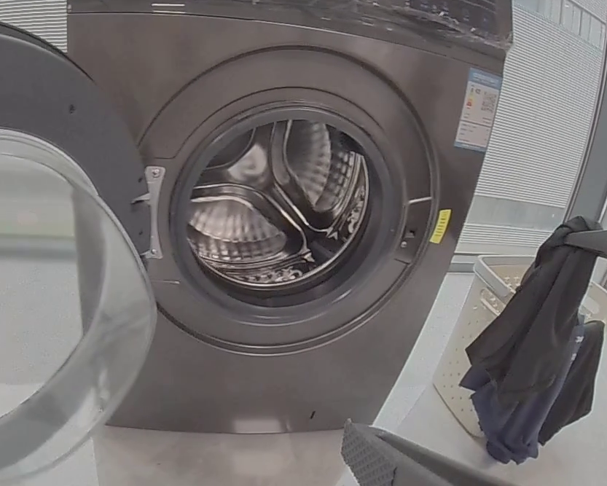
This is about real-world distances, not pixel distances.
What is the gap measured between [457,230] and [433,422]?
0.523 metres

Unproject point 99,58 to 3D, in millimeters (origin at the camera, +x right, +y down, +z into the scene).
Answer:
(-216, -216, 358)

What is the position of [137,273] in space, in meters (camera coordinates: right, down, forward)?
(-0.147, 0.028, 0.318)

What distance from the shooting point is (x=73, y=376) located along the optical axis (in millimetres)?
329

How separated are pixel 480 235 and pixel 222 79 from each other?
5.612 feet

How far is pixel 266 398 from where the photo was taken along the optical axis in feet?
2.222

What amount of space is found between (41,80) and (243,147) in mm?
510

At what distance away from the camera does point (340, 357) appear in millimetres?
677

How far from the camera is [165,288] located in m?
0.524

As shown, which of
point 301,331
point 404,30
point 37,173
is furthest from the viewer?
point 301,331

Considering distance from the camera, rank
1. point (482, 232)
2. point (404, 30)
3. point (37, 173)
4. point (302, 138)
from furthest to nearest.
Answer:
point (482, 232) → point (302, 138) → point (404, 30) → point (37, 173)

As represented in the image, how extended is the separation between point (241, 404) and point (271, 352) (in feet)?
0.437

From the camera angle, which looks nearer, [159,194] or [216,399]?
[159,194]

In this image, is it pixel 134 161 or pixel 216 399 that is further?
pixel 216 399

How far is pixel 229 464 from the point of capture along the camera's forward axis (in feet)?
2.162

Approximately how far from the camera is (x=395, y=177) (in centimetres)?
55.6

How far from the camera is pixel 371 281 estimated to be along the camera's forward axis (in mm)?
625

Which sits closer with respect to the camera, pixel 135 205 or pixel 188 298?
pixel 135 205

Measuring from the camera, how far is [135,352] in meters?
0.324

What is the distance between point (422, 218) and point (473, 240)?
1.396 metres

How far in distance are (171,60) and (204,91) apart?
5.4cm

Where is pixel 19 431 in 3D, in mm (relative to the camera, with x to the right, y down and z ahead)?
(-256, 190, 267)

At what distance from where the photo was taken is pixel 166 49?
1.247 ft
